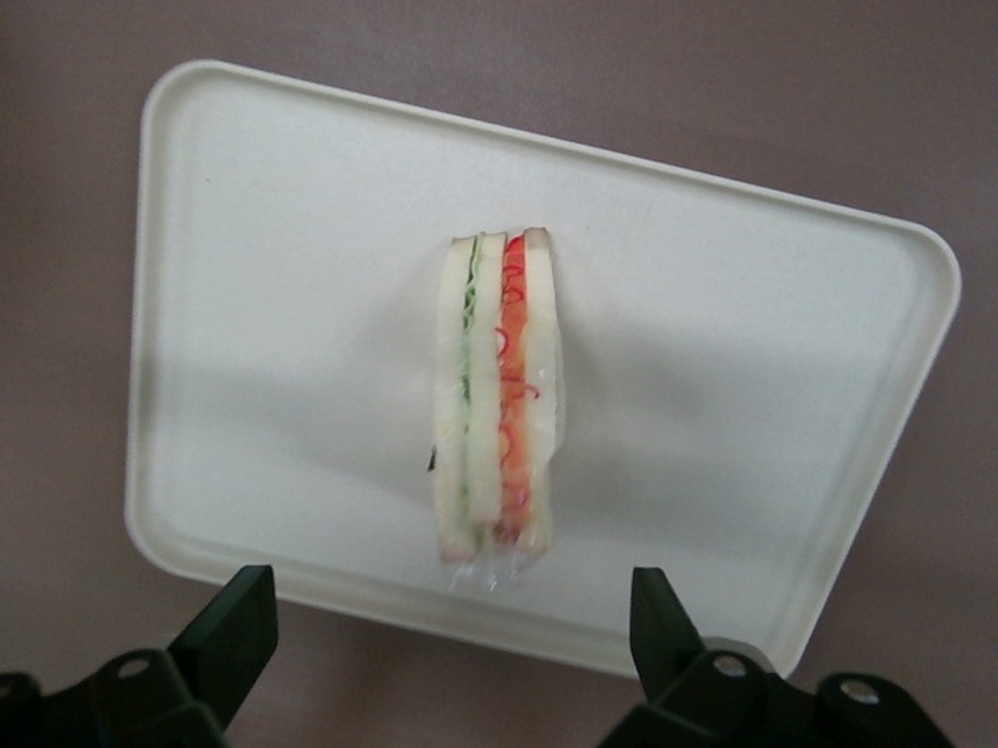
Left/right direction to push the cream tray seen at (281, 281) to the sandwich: right.
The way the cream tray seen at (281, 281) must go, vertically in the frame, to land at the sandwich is down.
